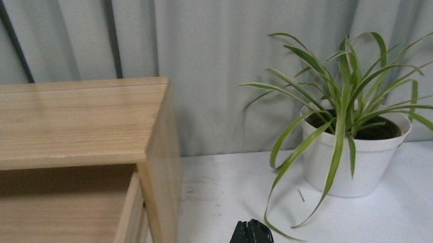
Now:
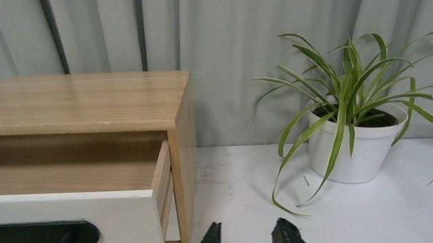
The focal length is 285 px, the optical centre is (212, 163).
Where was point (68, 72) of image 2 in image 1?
[31, 80]
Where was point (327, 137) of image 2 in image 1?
[324, 149]
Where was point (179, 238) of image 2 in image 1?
out of view
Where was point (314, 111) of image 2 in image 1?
[308, 119]
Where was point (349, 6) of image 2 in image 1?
[346, 1]
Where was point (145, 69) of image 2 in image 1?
[120, 75]
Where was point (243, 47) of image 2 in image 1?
[229, 48]
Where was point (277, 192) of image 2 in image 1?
[269, 211]
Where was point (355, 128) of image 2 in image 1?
[355, 141]
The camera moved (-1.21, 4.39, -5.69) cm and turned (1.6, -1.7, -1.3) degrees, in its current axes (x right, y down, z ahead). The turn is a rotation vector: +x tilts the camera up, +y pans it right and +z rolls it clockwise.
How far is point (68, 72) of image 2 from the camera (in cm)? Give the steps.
Same point in image 1: (31, 80)
Lens distortion: small
With the camera's turn undone = (31, 80) rotated by (-1.6, 1.7, 1.3) degrees = (46, 86)
Parallax in x = 46 - 68 = -22 px
Pixels from centre = 46 - 212 = -166 px
Depth = (focal length * move right - pixels from centre * move ahead) / parallax = (285 * (-1.21) - (-166) * (-5.69)) / (-22) = (-344.85 - 944.54) / (-22) = -1289.39 / (-22) = 58.6 cm
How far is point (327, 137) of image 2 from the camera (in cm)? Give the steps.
Same point in image 1: (324, 149)
Lens distortion: small
With the camera's turn undone = (324, 149) rotated by (-1.6, 1.7, 1.3) degrees = (334, 160)
Parallax in y = 160 - 137 = 23 px
Pixels from centre = 160 - 163 = -3 px
Depth = (focal length * move down - pixels from centre * move ahead) / parallax = (285 * 4.39 - (-3) * (-5.69)) / 23 = (1251.15 - 17.07) / 23 = 1234.08 / 23 = 53.7 cm
